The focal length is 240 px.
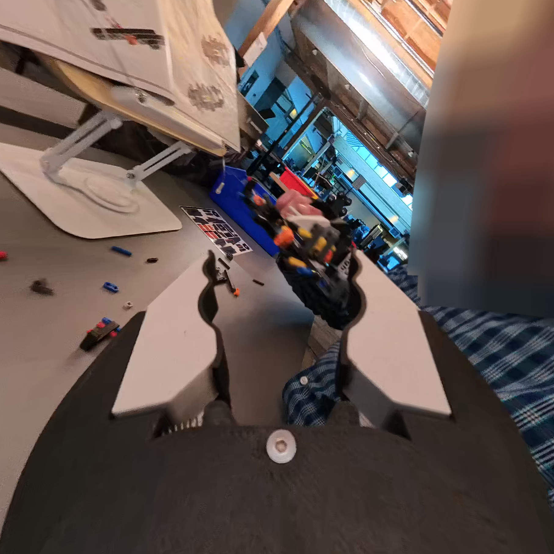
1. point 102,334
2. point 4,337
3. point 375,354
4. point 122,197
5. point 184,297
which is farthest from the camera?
point 122,197

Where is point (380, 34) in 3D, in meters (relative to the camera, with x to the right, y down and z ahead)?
(1.325, -3.069, 3.062)

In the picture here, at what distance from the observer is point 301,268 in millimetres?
165

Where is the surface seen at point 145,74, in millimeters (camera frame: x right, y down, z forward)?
(-131, -203, 249)

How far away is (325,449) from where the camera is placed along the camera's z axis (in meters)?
0.048

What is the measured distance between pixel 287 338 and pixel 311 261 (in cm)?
34.4

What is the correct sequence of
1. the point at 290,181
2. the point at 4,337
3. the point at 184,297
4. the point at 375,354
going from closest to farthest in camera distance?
1. the point at 375,354
2. the point at 184,297
3. the point at 4,337
4. the point at 290,181

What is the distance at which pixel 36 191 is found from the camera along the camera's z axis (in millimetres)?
309

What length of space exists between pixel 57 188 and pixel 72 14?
0.685 feet

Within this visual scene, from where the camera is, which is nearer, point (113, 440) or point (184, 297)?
point (113, 440)

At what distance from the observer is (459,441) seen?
52 mm

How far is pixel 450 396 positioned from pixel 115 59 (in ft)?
1.117

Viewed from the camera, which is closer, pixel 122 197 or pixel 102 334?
pixel 102 334

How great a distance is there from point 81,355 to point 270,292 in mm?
396

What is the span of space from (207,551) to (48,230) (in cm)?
36.4

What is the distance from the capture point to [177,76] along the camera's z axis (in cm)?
31.8

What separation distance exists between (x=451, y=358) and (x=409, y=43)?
4.871 m

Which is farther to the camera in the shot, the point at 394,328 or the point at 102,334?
the point at 102,334

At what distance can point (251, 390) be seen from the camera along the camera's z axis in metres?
0.333

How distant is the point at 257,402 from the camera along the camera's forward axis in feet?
1.066

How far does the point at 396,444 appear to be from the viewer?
49mm

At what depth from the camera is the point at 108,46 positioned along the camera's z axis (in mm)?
221

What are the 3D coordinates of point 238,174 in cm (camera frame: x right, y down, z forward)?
(-12.6, -34.5, 82.6)
